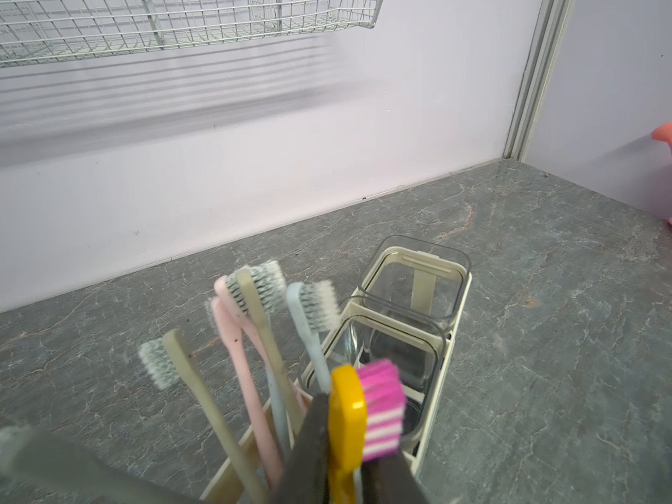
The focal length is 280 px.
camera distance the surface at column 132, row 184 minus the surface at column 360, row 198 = -7 inches
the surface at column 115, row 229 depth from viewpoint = 17 inches
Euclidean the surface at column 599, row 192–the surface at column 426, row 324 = 23 inches
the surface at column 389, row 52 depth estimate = 18 inches
